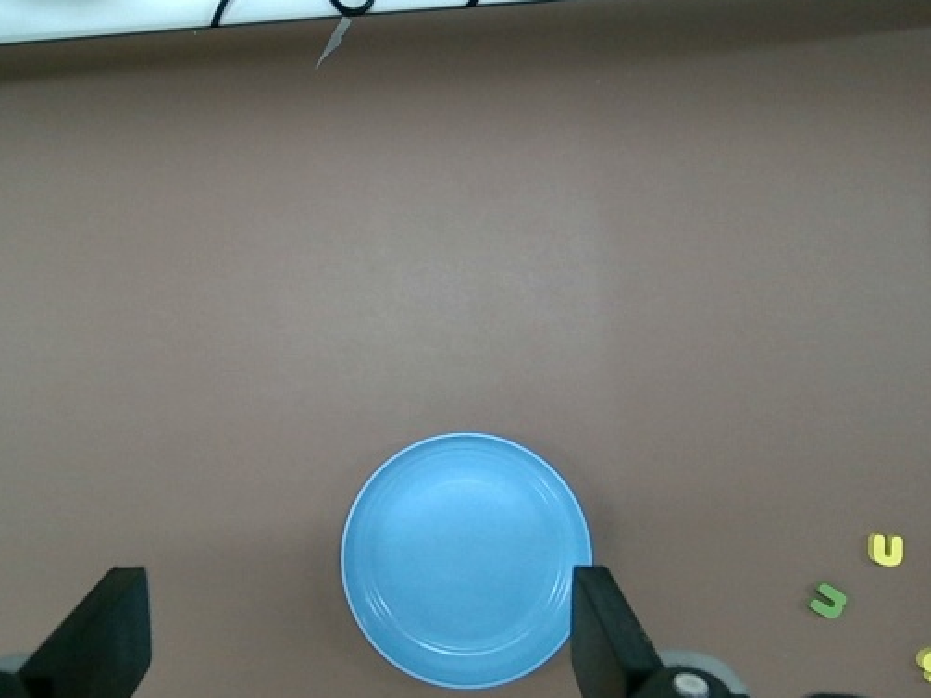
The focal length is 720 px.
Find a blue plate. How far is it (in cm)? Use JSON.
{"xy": [465, 532], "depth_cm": 58.6}
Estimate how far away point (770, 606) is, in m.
0.578
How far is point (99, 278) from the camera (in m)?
0.620
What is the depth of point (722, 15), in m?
0.633
